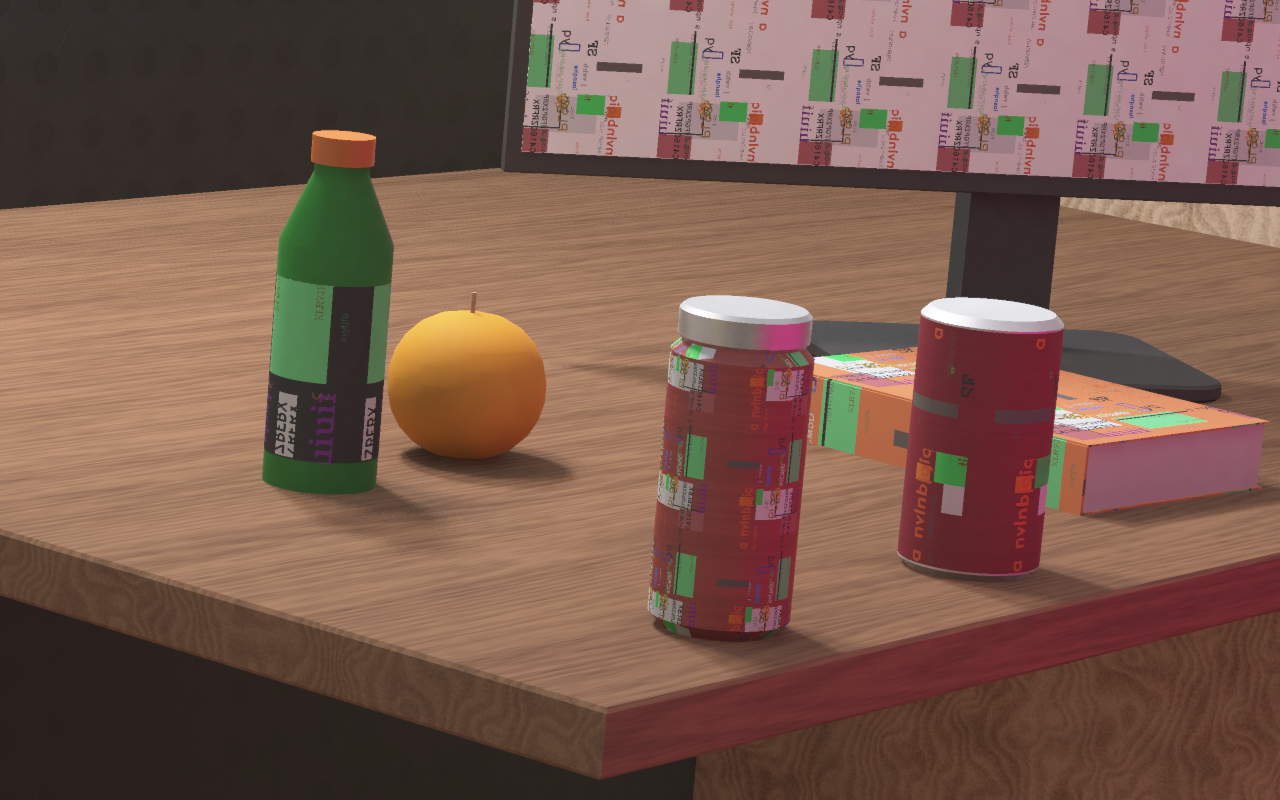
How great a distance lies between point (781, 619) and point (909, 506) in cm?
17.4

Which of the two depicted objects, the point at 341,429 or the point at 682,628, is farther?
the point at 341,429

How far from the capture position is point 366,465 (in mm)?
2154

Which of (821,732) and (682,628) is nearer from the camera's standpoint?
(682,628)

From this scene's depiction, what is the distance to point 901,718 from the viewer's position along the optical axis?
3448 mm

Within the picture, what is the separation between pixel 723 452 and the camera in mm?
1906

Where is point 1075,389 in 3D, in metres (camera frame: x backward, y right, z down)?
(-2.384, 0.229, -0.006)

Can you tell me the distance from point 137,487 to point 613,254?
834 mm

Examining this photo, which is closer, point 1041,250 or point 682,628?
point 682,628

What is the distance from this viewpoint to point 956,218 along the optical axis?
8.622 ft

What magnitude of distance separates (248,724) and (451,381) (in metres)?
0.993

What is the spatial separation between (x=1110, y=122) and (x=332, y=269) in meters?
0.646

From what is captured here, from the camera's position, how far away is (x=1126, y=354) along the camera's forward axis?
8.709ft

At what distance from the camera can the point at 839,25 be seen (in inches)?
100.51

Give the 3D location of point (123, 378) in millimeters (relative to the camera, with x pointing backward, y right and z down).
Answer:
(-2378, -271, -11)

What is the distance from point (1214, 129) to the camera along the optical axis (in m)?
2.627

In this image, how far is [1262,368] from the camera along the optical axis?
2.706 meters
